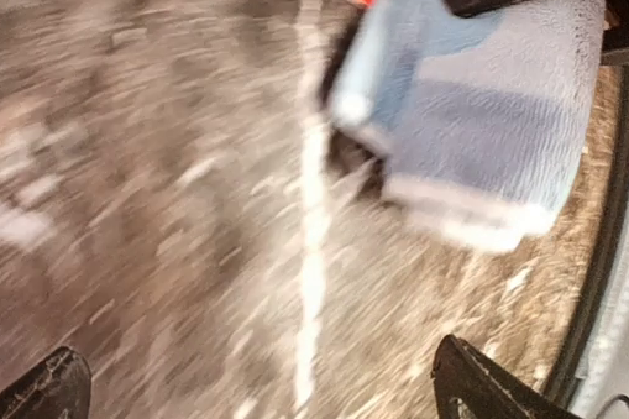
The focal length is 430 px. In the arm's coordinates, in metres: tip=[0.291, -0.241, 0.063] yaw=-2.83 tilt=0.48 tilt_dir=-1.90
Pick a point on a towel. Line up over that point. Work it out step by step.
Towel: at (473, 106)
Spot straight below the gripper: (222, 306)
Offset right in the picture ≈ 0.068 m
Offset up in the picture ≈ 0.064 m
Picture right, in the arm's axes = (cos(yaw), sin(yaw)) = (cos(-2.83), sin(-2.83)) = (-0.952, -0.307)
Picture up, in the arm's axes = (-sin(yaw), cos(yaw)) = (0.307, -0.952)
Move = offset right × picture right + offset up × picture up = 0.068 × (-0.952, -0.307) + 0.064 × (0.307, -0.952) = (-0.045, -0.082) m
Goal = tip + move = (0.291, -0.241) + (-0.045, -0.082) = (0.246, -0.323) m
Length of the move = √((-0.045)² + (-0.082)²) = 0.094 m
Lined up already (within 0.02 m)? 0.094 ≥ 0.02, so no
